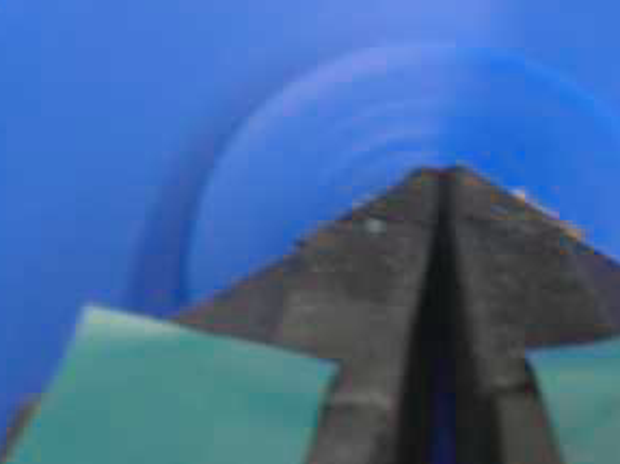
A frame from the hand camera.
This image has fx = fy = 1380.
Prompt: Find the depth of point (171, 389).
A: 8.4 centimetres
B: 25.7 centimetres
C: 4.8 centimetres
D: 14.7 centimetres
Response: A

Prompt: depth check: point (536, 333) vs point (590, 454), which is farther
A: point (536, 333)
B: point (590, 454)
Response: A

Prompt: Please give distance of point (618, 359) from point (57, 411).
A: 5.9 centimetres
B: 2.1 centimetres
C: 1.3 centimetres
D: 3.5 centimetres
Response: D

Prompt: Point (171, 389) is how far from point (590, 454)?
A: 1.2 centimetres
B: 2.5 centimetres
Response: B

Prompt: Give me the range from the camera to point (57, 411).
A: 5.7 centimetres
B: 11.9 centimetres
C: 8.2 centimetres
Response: C

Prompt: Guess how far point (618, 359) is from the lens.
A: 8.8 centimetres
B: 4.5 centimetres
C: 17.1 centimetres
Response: A

